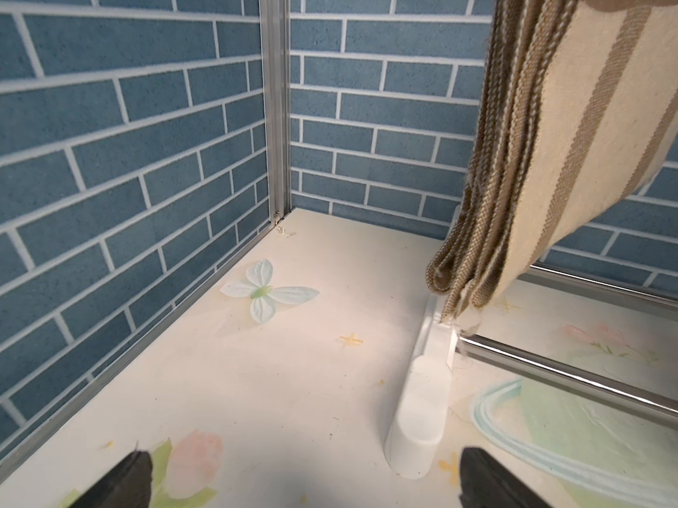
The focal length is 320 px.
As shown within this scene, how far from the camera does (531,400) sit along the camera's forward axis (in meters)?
0.294

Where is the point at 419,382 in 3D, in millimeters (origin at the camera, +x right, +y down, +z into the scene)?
(59, 91, 245)

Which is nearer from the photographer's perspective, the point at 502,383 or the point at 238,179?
the point at 502,383

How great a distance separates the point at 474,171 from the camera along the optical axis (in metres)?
0.195

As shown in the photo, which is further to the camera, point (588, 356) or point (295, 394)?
point (588, 356)

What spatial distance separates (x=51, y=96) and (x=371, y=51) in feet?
1.241

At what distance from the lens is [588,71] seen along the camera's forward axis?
172mm

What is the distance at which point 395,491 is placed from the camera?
21.9 centimetres

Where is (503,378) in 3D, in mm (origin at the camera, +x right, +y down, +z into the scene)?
(150, 109, 310)

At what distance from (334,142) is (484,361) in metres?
0.374

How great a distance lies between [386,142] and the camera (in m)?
0.510

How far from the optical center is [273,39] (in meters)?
0.464

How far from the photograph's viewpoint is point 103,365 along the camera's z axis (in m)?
0.324

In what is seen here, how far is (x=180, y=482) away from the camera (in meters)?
0.206

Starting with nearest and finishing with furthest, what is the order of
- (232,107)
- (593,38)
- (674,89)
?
1. (593,38)
2. (674,89)
3. (232,107)

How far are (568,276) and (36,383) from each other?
1.893 feet

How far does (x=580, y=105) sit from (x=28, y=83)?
358mm

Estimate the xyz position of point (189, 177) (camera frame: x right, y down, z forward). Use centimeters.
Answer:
(-18.8, -8.9, 38.6)

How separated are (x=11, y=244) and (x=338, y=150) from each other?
0.429 m

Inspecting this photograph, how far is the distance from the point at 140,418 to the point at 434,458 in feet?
0.767

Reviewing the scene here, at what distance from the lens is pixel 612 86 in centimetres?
19.7

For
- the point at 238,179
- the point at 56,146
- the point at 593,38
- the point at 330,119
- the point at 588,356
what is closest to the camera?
the point at 593,38

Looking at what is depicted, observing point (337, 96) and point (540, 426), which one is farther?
point (337, 96)
